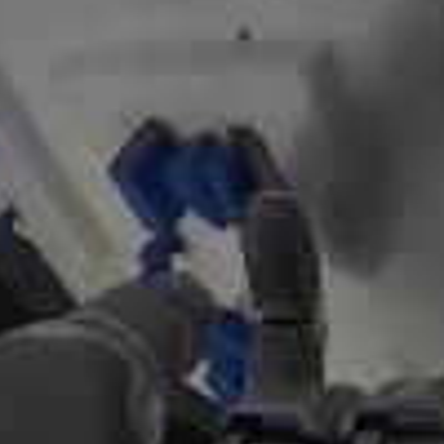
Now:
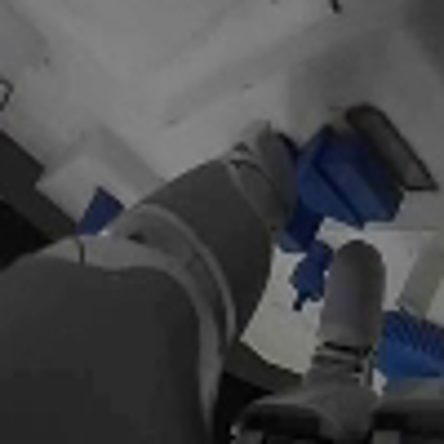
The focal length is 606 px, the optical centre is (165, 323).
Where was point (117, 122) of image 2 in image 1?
out of view
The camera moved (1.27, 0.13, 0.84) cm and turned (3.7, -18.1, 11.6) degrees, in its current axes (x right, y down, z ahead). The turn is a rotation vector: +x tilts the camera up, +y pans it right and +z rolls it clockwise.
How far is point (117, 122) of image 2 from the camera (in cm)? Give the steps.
Same point in image 1: out of view, so can't triangulate
Depth ~ 24.8 cm
